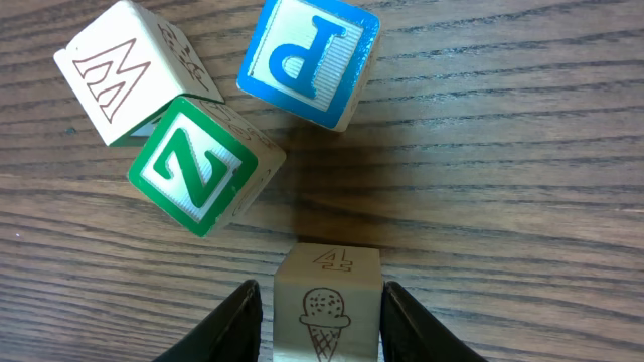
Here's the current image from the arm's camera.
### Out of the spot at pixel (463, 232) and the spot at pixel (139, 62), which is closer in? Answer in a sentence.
Comparing the spot at pixel (463, 232) with the spot at pixel (139, 62), the nearer to the camera is the spot at pixel (139, 62).

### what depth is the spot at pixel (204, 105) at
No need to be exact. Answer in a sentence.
The distance between the lens and the spot at pixel (204, 105) is 9 centimetres.

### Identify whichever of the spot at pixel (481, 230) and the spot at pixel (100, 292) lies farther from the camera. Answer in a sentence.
Checking the spot at pixel (481, 230) against the spot at pixel (100, 292), the farther from the camera turns out to be the spot at pixel (100, 292).

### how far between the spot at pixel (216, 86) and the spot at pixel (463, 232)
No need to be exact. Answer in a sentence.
From the spot at pixel (216, 86) to the spot at pixel (463, 232) it is 10 centimetres.

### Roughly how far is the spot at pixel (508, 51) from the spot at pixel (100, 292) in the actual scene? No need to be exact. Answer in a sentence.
In the real scene, the spot at pixel (508, 51) and the spot at pixel (100, 292) are separated by 18 centimetres, point to point.

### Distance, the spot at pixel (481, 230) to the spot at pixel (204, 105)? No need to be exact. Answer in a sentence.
The spot at pixel (204, 105) lies at a distance from the spot at pixel (481, 230) of about 10 centimetres.

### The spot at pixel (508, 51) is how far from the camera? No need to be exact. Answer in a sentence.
In camera coordinates, the spot at pixel (508, 51) has a depth of 10 centimetres.

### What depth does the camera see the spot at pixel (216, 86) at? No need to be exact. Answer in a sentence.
Along the camera's viewing axis, the spot at pixel (216, 86) is 12 centimetres out.

